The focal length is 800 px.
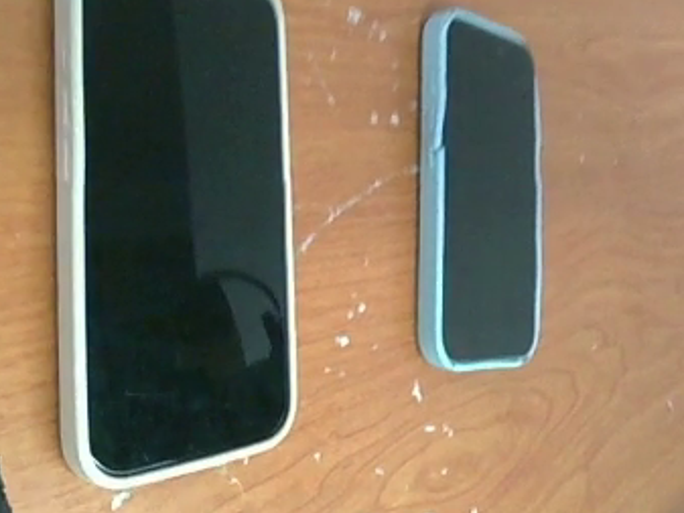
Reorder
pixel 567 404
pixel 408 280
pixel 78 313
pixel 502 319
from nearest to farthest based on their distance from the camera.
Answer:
pixel 78 313
pixel 408 280
pixel 502 319
pixel 567 404

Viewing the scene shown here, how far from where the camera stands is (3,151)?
20.5 centimetres

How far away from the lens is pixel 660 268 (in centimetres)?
50.6

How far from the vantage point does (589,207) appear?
0.44 m

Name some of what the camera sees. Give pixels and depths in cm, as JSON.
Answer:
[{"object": "phone case", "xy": [431, 224], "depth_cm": 32.1}]

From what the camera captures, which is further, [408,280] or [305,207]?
[408,280]

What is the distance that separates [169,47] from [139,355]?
8.8 cm

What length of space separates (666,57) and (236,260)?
40.3 centimetres

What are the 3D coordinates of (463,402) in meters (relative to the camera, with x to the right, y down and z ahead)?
(0.053, 0.063, 0.346)

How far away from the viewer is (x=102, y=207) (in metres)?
0.21

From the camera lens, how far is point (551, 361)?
0.40 metres

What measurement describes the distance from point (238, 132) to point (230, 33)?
0.102 ft

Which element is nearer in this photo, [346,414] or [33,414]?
[33,414]

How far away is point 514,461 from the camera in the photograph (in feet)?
1.23

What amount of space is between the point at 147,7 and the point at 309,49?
75 millimetres

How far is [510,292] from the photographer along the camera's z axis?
352 millimetres

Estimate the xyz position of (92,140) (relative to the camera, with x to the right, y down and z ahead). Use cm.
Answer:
(-6.6, -3.1, 21.0)

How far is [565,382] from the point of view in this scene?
0.41m
